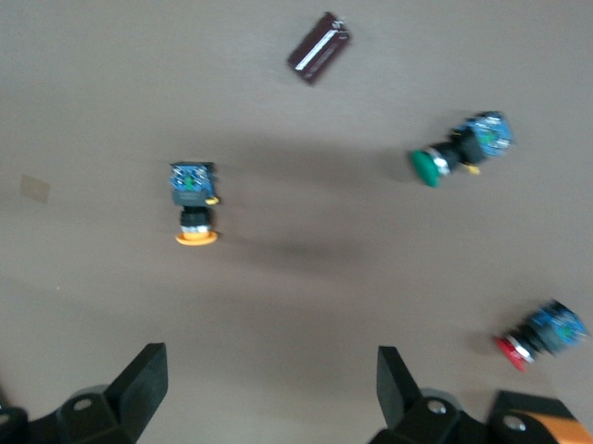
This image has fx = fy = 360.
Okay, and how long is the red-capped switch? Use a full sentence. In real life, the red-capped switch is about 3.1 inches long.
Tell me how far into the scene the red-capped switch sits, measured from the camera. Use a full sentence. The camera sees the red-capped switch at a depth of 14.4 inches.
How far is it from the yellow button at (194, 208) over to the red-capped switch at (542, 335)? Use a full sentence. distance from the yellow button to the red-capped switch is roughly 14.8 inches
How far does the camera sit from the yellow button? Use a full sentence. The distance from the camera to the yellow button is 13.6 inches.
